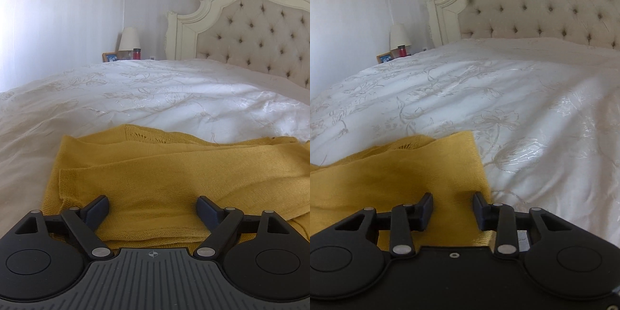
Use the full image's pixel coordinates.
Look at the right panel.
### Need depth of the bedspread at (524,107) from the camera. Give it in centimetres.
From the viewpoint of this photo, the bedspread at (524,107) is 26.4 cm away.

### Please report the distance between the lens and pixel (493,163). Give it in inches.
Relative to the camera, pixel (493,163) sits at a depth of 7.1 in.

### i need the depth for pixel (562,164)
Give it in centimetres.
The distance between the lens and pixel (562,164) is 16.5 cm.

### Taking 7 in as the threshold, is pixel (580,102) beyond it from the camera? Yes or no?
Yes

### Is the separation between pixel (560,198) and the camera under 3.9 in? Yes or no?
No

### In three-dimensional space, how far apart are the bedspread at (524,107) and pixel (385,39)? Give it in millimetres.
The distance from the bedspread at (524,107) to pixel (385,39) is 1790 mm.

